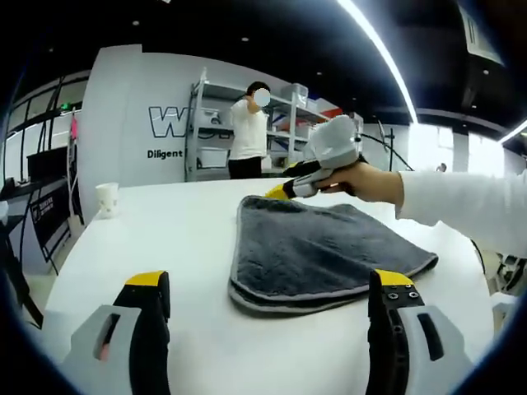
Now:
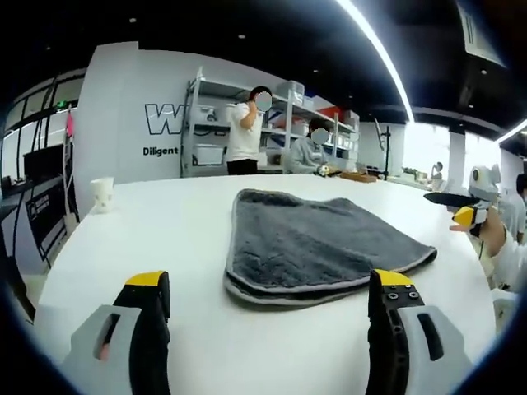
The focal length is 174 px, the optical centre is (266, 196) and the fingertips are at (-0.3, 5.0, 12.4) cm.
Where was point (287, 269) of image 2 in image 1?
[289, 278]
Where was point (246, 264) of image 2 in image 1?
[249, 272]
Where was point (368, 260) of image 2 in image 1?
[369, 268]
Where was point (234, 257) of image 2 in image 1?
[238, 265]
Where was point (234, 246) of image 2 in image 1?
[238, 254]
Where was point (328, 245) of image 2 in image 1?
[330, 253]
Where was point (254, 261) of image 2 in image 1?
[257, 270]
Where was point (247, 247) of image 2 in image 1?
[251, 255]
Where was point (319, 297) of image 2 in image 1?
[320, 305]
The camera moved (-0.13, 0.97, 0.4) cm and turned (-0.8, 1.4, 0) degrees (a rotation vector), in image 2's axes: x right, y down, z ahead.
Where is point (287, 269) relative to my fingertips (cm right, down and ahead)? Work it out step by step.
Match in image 1: (289, 278)
Lens distortion: small
With the camera's turn undone = (289, 278) rotated by (0.8, -1.4, 0) degrees = (285, 275)
Shift in y = 275 - 269 = 6 px, too small to triangulate
Estimated depth ~ 18.0 cm
Right of the camera ~ 2.3 cm
Down from the camera ~ 8.1 cm
Offset = (right, down, depth) - fingertips = (2.3, 8.1, 18.0) - (-0.3, 5.0, 12.4) = (2.6, 3.1, 5.6) cm
Between the fingers? no
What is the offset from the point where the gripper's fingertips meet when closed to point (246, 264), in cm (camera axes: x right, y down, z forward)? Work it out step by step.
Match in image 1: (249, 272)
Lens distortion: small
With the camera's turn undone = (249, 272) rotated by (0.8, -1.4, 0) degrees = (245, 269)
Shift in y = 269 - 264 = 5 px, too small to triangulate
Estimated depth ~ 19.0 cm
Right of the camera ~ -2.3 cm
Down from the camera ~ 7.8 cm
Offset = (right, down, depth) - fingertips = (-2.3, 7.8, 19.0) - (-0.3, 5.0, 12.4) = (-2.0, 2.8, 6.6) cm
Between the fingers? no
